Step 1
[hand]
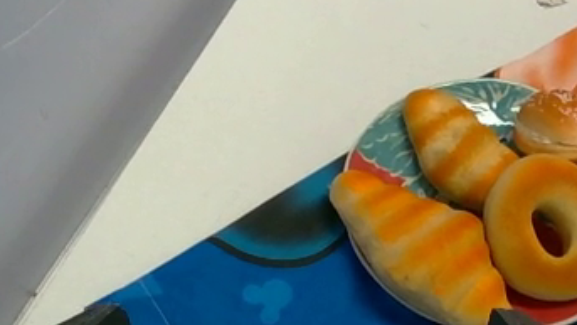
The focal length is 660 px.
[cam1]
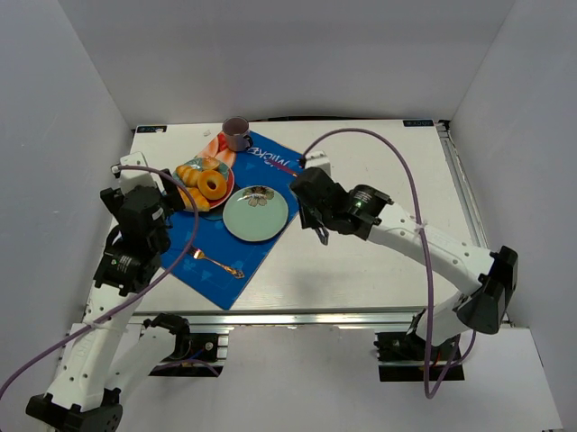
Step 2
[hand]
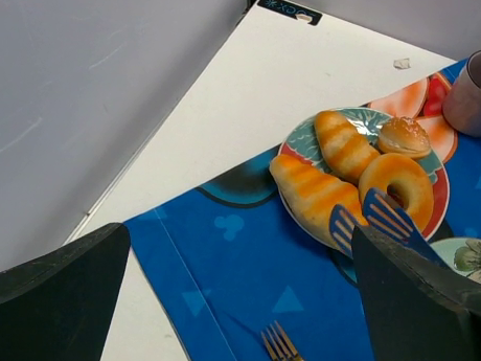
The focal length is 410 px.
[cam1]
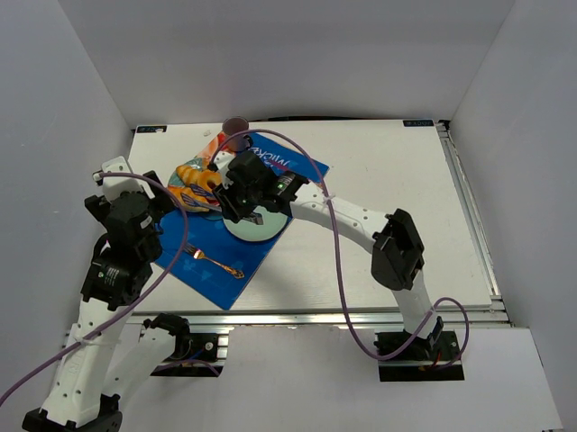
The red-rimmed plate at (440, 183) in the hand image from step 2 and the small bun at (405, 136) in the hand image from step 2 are 8.2 centimeters apart.
